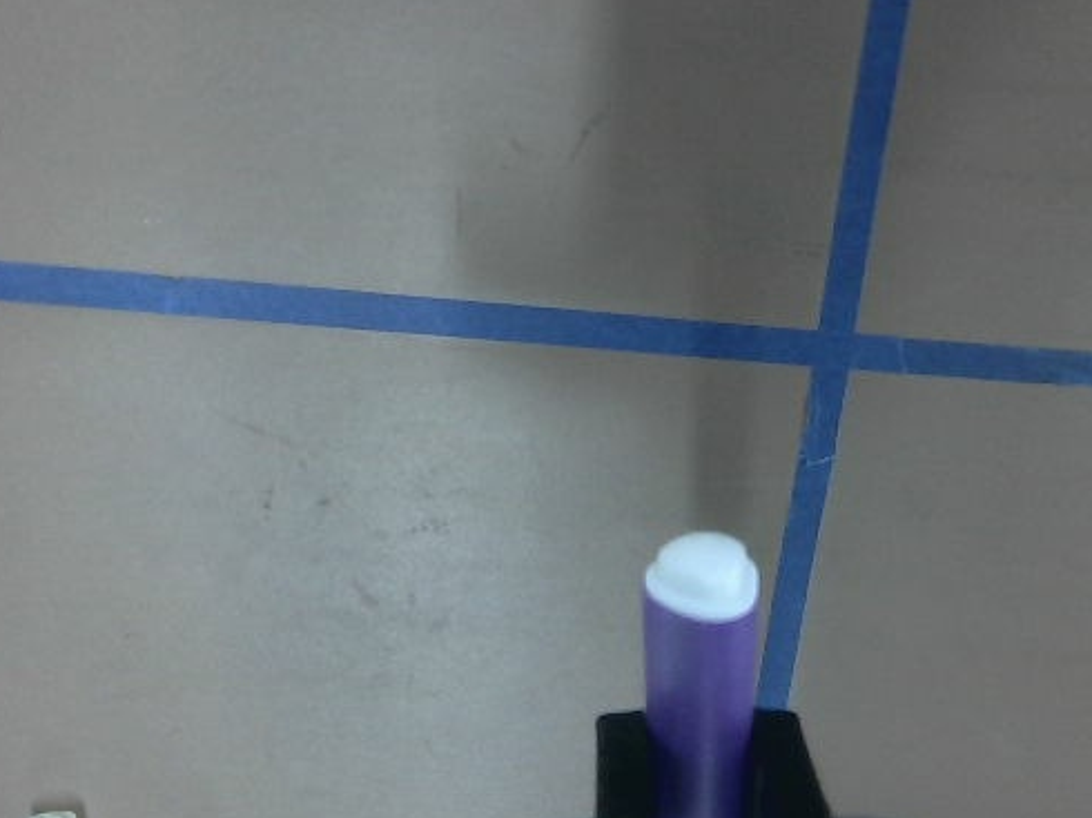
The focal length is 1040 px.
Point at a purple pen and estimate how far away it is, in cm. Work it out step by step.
Position in the image: (703, 580)
Opposite edges: (651, 734), (747, 734)
Apparent size = 747 - 651 = 96 px
True size ≈ 1.3 cm
Distance from the camera = focal length * true size / apparent size = 1040 * 1.3 / 96 = 14.1 cm
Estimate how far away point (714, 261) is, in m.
0.27
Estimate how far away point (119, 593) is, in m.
0.29
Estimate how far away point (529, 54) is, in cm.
24.8
